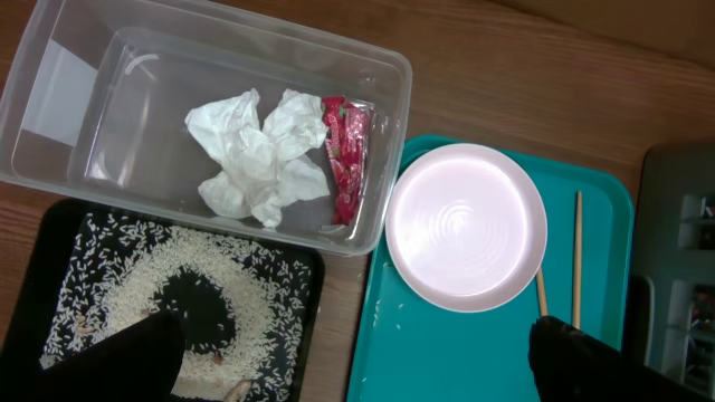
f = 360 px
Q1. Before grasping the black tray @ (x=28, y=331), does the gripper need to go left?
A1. yes

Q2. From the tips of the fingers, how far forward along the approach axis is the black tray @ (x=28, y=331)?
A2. Estimated 18.9 cm.

